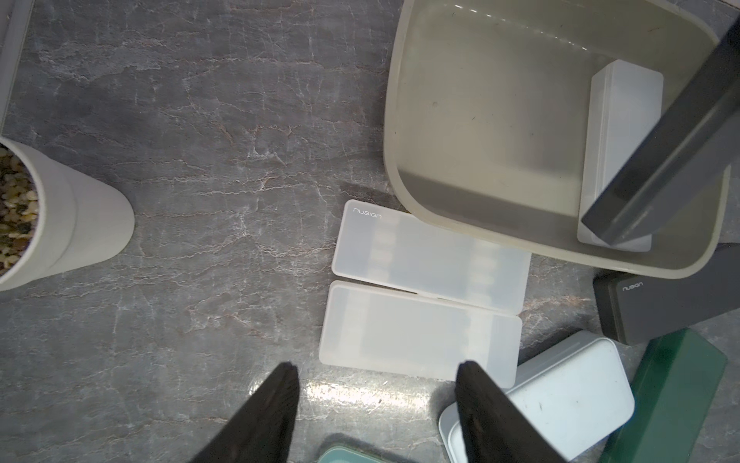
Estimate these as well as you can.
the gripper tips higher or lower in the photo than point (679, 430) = higher
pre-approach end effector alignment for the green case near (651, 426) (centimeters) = right 29.8, down 21.5
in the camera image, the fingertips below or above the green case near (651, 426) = above
